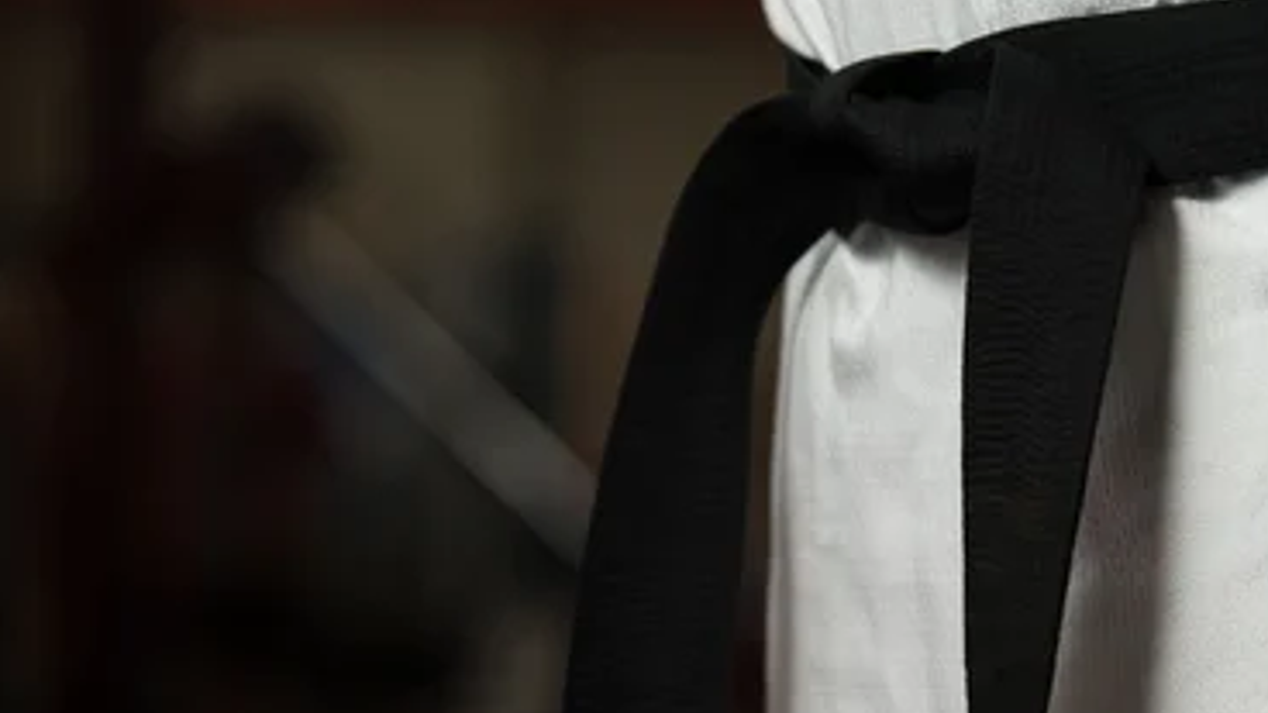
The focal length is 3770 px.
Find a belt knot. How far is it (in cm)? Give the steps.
Location: (907, 132)
Opposite edges: (890, 56), (935, 235)
Size in the image = √((935 - 890)² + (235 - 56)²) = 185 px
True size ≈ 5.2 cm
Depth = focal length · true size / size in the image = 3770 · 5.2 / 185 = 106.0 cm
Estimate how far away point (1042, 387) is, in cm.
101.2
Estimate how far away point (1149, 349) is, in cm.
103.4
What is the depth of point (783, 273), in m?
1.15
